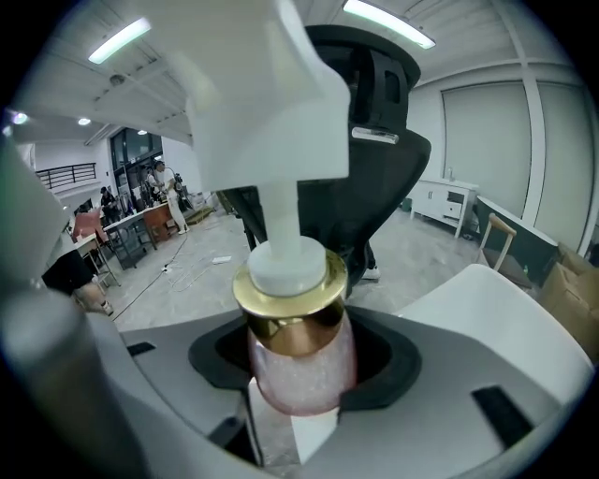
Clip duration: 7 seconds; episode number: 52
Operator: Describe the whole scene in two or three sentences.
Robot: A fisheye view shows a pump bottle with a white top and a gold collar held up close by a grey gripper. Behind it is a bright room with a grey floor, a black chair and a white cabinet. A few people are near tables in the background on the left.
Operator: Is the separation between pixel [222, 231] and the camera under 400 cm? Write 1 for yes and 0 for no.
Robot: 1
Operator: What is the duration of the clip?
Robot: The clip lasts 7 seconds.
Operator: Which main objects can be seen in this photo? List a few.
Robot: Pump bottle, black chair, white cabinet, people, ceiling lights
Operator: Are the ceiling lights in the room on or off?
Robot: The ceiling lights are on.
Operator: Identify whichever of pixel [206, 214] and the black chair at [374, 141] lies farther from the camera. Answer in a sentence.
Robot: Comparing the black chair at [374, 141] and pixel [206, 214], the more distant object is pixel [206, 214].
